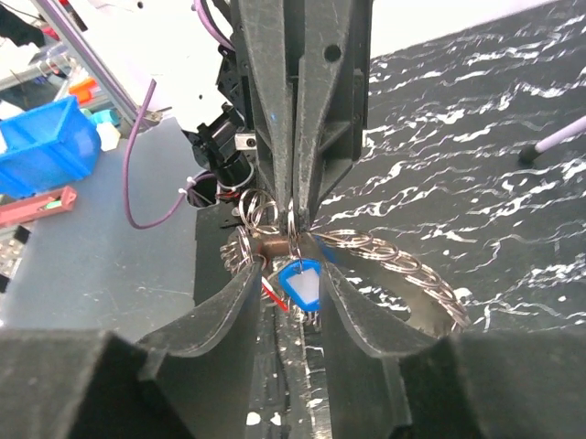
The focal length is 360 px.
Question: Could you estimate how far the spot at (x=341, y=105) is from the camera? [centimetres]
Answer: 17.9 centimetres

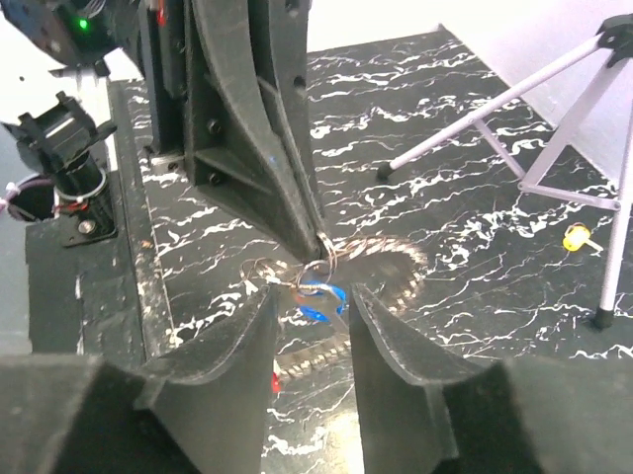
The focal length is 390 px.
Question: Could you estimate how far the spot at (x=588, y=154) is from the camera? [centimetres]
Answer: 65.5 centimetres

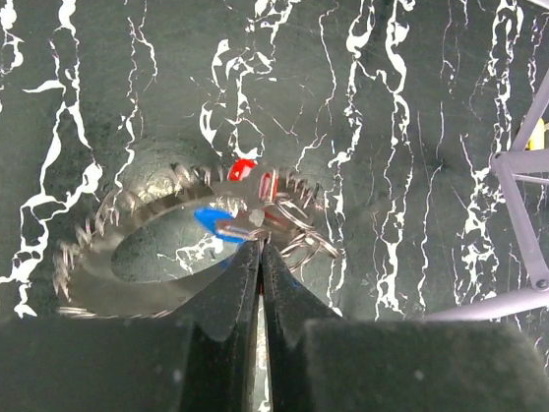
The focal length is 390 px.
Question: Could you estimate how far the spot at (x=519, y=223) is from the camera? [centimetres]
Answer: 27.2 centimetres

